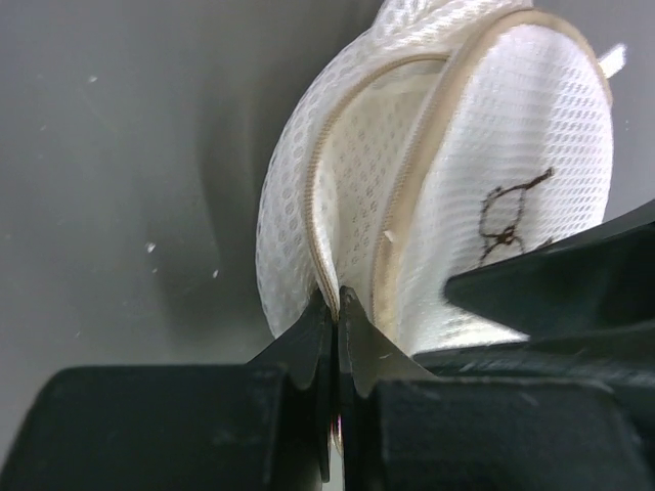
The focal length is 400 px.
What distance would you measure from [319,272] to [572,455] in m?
0.090

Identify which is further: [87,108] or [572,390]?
[87,108]

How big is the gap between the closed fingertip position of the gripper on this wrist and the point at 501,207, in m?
0.074

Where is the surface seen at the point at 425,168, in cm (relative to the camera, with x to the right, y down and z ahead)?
(2.6, -2.2, 11.4)

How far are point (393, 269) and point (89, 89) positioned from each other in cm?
9.2

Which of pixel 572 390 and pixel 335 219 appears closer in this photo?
pixel 572 390

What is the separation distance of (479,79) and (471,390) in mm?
116

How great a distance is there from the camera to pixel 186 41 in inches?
4.29

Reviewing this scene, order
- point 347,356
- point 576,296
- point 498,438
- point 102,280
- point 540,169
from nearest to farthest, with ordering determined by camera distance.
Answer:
point 498,438 → point 347,356 → point 102,280 → point 576,296 → point 540,169

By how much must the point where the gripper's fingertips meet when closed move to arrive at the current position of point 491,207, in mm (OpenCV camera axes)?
(60, -34, 4)

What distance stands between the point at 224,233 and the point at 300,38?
2.64 inches

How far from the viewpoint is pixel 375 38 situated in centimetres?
12.9

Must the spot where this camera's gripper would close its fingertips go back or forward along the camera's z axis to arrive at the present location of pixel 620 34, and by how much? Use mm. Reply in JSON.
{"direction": "forward", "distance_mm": 91}

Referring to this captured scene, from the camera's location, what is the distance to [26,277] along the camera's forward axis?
0.100 meters

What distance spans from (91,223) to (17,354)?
38 millimetres

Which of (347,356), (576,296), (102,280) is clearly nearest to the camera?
(347,356)

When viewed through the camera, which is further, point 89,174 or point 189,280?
point 189,280

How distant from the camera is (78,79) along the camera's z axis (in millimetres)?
97

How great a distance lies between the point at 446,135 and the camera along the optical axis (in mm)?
119

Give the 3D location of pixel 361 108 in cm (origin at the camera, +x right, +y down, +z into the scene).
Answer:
(0.9, -4.3, 12.5)

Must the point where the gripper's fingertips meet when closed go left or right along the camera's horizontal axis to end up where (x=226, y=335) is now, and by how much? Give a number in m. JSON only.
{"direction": "left", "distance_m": 0.037}

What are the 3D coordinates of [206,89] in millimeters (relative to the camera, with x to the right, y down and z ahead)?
(-36, -45, 114)

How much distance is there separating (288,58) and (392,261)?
0.072 m

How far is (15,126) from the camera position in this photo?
9.2cm

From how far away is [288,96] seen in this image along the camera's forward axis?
5.08 inches

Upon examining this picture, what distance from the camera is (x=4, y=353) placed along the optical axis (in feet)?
0.330

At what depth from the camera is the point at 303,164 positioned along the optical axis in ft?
0.406
